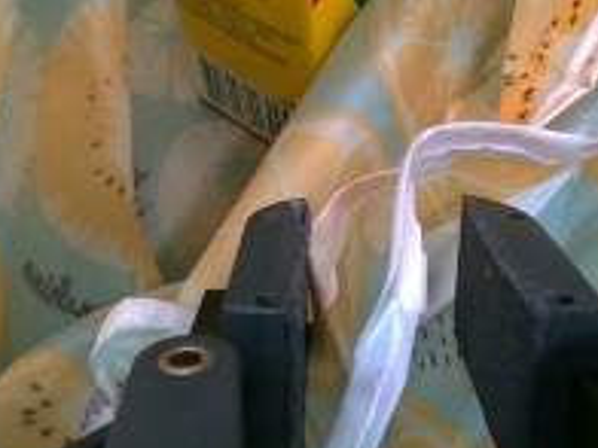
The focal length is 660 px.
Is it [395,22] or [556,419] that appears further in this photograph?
[395,22]

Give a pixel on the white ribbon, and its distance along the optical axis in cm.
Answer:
[404, 294], 8.8 cm

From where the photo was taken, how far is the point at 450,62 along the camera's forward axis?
0.136 m

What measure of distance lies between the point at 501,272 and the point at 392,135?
0.046 meters

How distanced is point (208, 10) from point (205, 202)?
4.9 cm

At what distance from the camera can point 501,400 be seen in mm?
80

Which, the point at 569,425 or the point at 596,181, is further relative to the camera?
the point at 596,181

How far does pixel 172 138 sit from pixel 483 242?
11.2 centimetres

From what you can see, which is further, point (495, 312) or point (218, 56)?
point (218, 56)

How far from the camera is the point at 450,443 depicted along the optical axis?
0.119 m

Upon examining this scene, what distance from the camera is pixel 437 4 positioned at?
134 millimetres

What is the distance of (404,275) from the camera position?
89mm

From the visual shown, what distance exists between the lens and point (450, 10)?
13.5 cm

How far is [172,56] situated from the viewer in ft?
0.624

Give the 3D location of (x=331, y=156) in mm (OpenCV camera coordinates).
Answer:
(5, -11, 108)

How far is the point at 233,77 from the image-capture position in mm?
163

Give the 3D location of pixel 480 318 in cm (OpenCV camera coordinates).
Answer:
(2.4, 1.3, 8.8)
